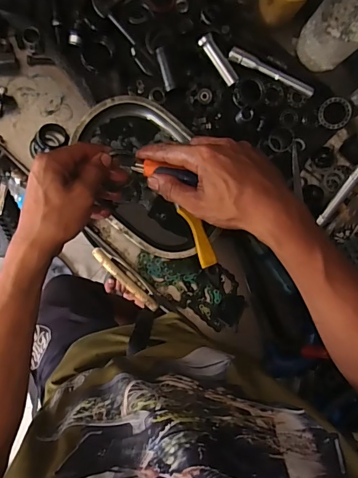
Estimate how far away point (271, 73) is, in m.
0.521
